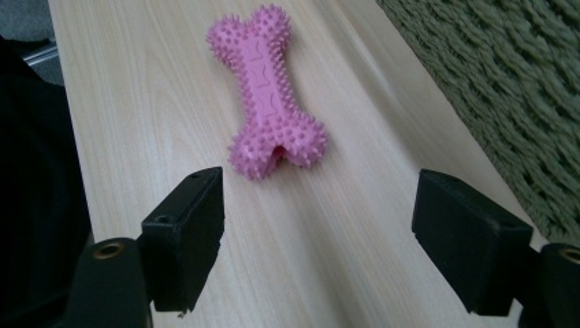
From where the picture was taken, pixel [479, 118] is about 17cm away.
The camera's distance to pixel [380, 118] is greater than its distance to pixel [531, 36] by 7cm.
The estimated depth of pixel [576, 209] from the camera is 14cm.
